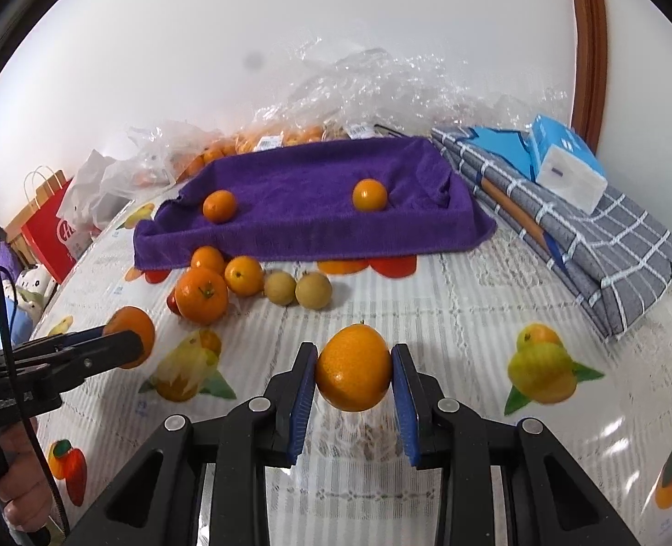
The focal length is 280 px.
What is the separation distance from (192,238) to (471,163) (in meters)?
0.299

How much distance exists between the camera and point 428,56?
0.390 m

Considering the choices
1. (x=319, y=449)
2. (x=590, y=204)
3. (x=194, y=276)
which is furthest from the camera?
(x=590, y=204)

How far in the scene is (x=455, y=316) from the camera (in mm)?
182

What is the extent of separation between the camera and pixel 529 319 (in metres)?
0.167

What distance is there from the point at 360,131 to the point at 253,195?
19.7 cm

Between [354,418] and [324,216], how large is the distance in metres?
0.150

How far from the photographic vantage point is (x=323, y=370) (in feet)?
0.349

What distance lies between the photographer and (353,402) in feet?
0.328

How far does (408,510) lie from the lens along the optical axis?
9.9 cm

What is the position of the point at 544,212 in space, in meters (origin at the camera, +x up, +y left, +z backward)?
(0.053, -0.176, -0.189)

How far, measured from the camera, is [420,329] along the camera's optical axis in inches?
7.05

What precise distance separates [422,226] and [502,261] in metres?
0.079

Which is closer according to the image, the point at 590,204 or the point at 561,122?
the point at 590,204

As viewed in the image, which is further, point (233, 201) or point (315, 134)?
point (315, 134)

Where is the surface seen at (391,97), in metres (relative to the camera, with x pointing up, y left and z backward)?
(0.308, -0.091, -0.419)

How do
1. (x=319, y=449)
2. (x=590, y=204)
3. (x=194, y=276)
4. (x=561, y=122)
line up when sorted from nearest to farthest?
(x=319, y=449), (x=194, y=276), (x=590, y=204), (x=561, y=122)

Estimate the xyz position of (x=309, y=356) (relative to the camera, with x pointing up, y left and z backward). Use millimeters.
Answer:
(-33, 11, -108)

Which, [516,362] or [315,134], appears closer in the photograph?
[516,362]

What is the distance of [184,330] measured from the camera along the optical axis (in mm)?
203

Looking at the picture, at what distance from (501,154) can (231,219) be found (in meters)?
0.339

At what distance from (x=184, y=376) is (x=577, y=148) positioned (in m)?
0.447

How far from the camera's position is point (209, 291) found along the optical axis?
0.189 metres
